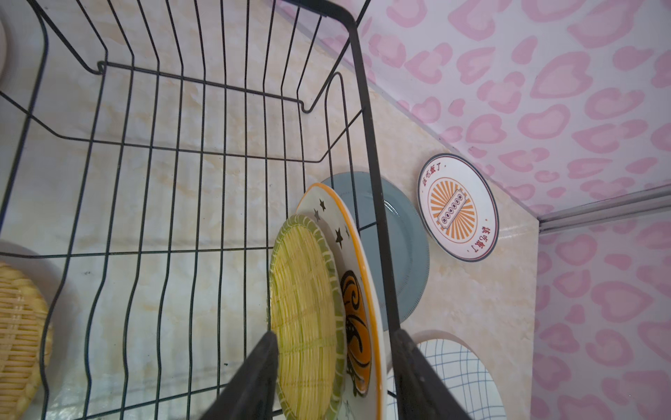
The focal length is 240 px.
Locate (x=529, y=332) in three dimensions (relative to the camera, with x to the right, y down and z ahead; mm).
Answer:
(382, 221, 457)

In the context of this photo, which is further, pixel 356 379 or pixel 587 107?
pixel 587 107

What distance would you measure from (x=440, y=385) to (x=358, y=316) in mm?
72

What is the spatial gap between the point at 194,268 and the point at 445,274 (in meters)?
0.390

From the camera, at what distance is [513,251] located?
50.1 cm

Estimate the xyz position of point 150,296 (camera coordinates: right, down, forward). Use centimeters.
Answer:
(-20.0, 8.6, 25.5)

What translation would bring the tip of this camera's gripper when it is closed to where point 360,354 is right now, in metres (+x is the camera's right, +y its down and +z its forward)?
(0.016, 0.023, 0.036)

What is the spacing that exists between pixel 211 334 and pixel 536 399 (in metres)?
0.609

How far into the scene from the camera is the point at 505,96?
1.378ft

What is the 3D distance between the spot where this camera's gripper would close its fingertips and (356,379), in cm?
5.5

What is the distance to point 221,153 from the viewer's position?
0.318 metres

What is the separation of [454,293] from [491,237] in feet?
0.449

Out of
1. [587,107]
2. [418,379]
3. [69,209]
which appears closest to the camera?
[418,379]

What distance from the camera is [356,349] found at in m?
0.134

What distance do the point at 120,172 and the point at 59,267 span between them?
0.105 meters

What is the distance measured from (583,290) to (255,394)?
68.0 cm

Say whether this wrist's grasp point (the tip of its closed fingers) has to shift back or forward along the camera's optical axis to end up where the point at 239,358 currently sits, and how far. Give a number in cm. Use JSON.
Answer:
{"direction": "forward", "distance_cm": 17.7}

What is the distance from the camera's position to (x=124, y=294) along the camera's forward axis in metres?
0.248

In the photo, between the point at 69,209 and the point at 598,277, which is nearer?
the point at 69,209

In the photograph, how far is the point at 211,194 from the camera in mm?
304

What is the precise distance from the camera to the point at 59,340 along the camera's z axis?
8.78 inches

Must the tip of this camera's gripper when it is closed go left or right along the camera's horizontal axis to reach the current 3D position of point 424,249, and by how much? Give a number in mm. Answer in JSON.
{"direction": "right", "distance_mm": 150}

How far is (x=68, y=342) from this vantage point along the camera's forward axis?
0.225 metres

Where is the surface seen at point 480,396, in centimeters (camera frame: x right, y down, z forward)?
(23.3, 27.4, 37.1)

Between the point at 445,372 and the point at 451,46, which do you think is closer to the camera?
the point at 445,372

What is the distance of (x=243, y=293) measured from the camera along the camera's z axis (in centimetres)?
29.0

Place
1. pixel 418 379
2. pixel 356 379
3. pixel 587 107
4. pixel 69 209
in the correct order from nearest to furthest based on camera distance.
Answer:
1. pixel 418 379
2. pixel 356 379
3. pixel 69 209
4. pixel 587 107
